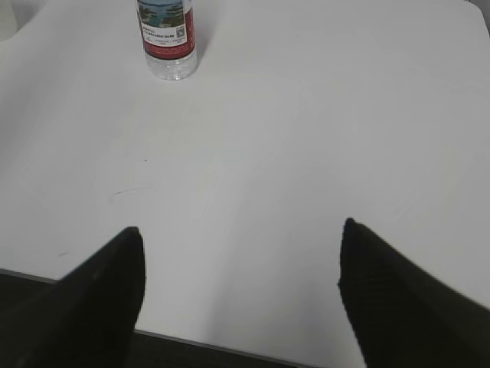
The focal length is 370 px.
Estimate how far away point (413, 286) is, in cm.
8.1
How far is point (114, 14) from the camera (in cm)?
54.8
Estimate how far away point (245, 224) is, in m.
0.368
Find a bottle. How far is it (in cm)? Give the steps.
Position in the image: (165, 19)
Opposite edges: (143, 41), (195, 36)
Apparent span = sqrt((195 - 143)^2 + (41 - 36)^2) = 52 px
True span: about 6.1 cm
Depth = focal length * true span / apparent span = 370 * 6.1 / 52 = 43.4 cm
